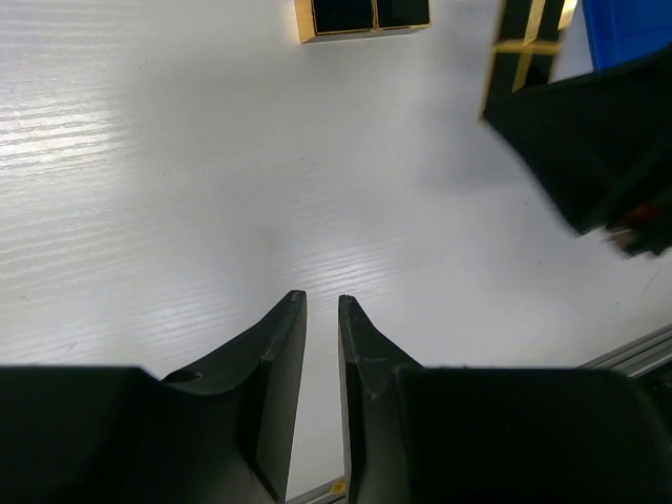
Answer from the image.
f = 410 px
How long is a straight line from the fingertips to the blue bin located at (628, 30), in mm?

311 millimetres.

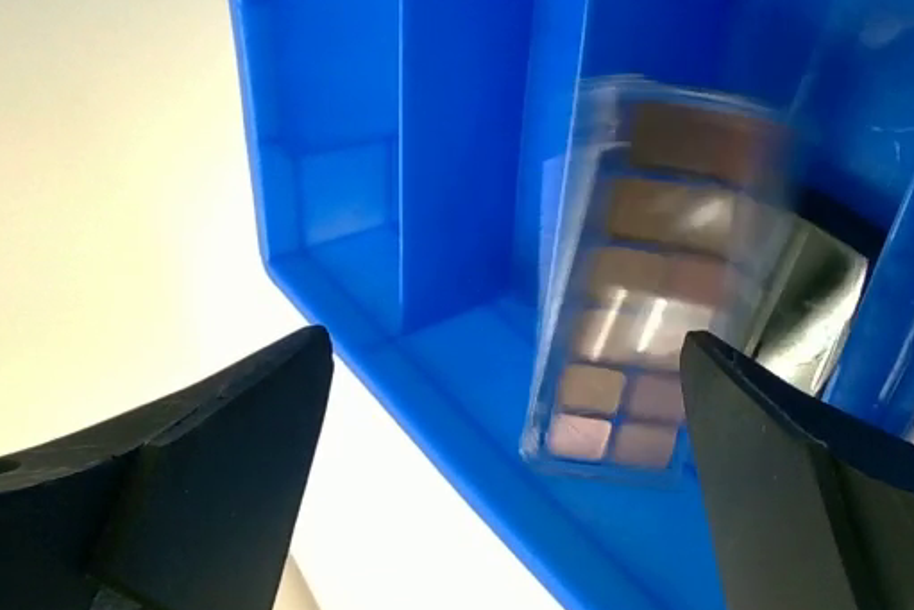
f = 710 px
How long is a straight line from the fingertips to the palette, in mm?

62 millimetres.

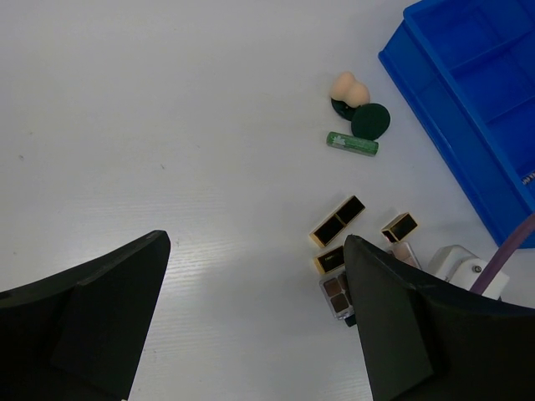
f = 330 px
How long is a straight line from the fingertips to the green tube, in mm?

318 millimetres.

